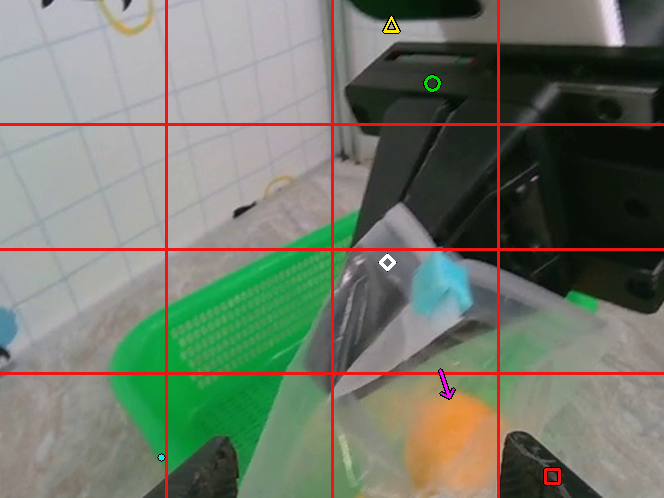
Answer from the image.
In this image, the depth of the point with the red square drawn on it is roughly 2.8 in.
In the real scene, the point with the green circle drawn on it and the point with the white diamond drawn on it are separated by 2.2 in, point to point.
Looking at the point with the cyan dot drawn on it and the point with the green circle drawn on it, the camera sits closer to the point with the green circle drawn on it.
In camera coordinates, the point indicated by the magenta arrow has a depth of 4.7 in.
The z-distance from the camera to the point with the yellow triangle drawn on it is 33.3 in.
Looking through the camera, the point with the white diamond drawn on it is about 5.0 in away.
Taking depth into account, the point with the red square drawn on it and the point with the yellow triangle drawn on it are 33.8 in apart.
